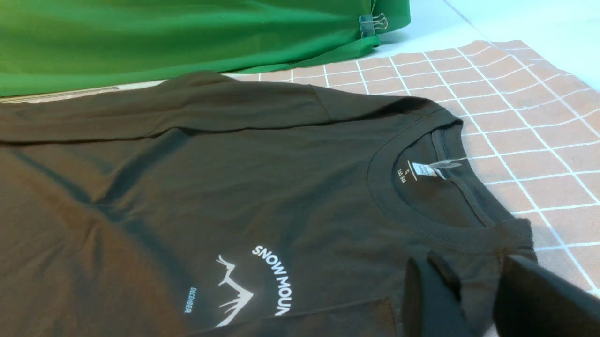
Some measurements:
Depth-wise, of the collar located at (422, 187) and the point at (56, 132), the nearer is the collar located at (422, 187).
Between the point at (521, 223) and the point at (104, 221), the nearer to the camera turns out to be the point at (521, 223).
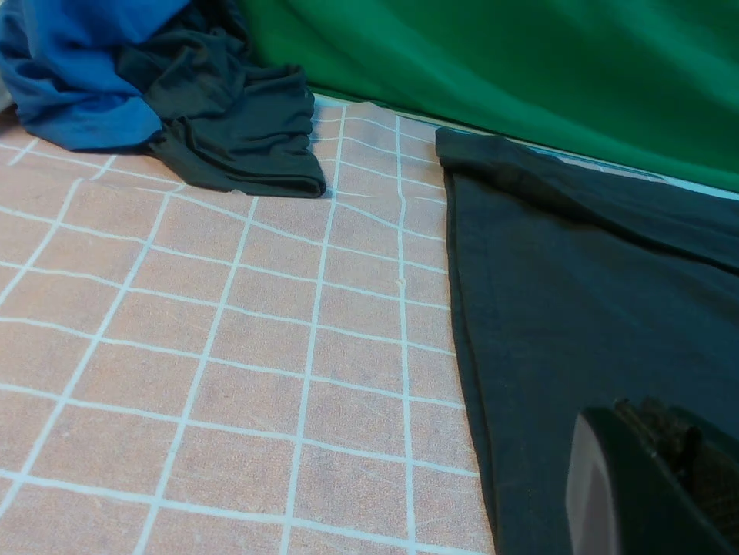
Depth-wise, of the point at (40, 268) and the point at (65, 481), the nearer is the point at (65, 481).
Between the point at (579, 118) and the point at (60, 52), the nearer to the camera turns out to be the point at (60, 52).
